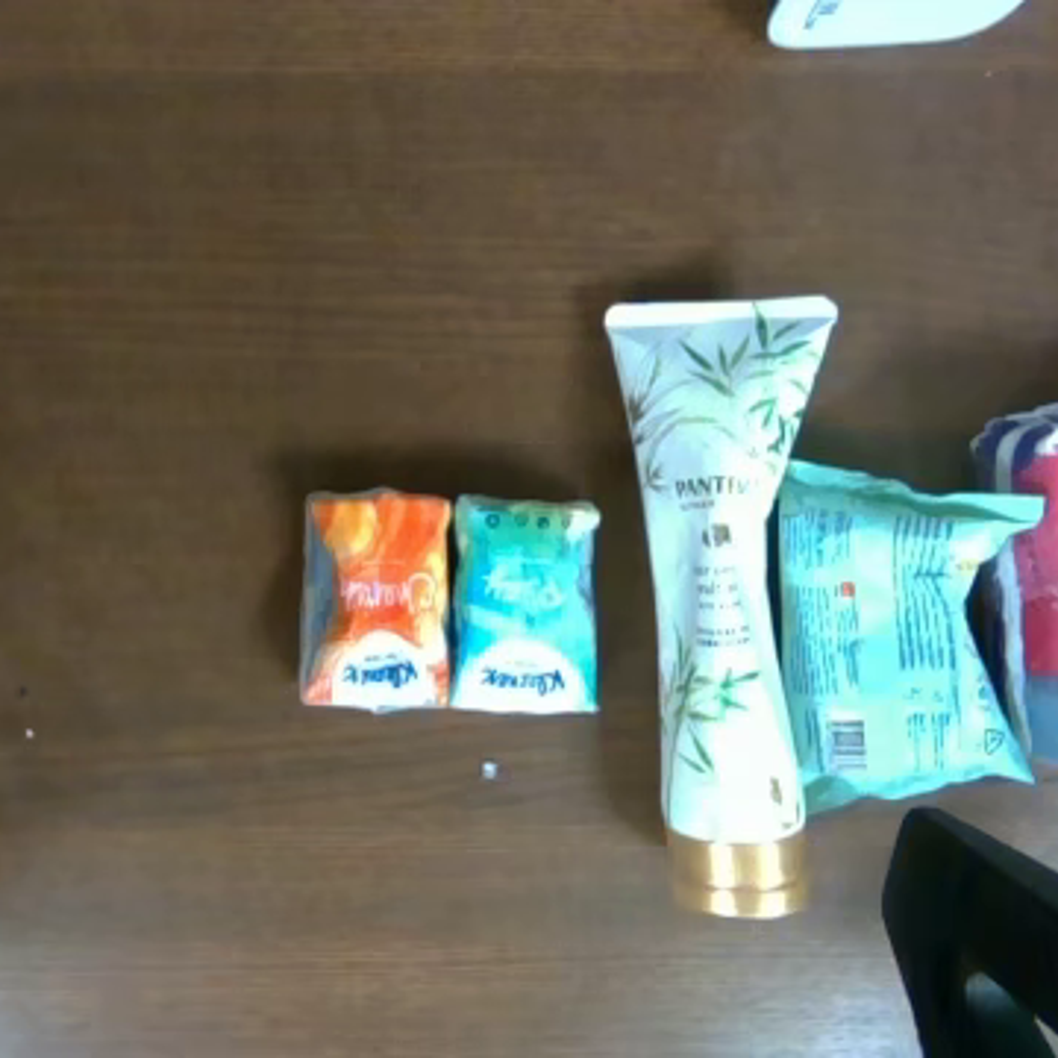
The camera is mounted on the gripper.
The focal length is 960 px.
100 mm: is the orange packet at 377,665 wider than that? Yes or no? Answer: no
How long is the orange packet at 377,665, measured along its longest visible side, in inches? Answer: I'd put the orange packet at 377,665 at 3.0 in.
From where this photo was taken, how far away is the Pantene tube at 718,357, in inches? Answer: Roughly 12.7 in from the viewpoint.
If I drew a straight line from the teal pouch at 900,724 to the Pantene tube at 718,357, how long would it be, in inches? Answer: Estimated: 5.6 in.
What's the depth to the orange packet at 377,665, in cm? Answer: Close to 33.0 cm.
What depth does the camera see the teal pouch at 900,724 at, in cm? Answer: It's about 33.2 cm away.
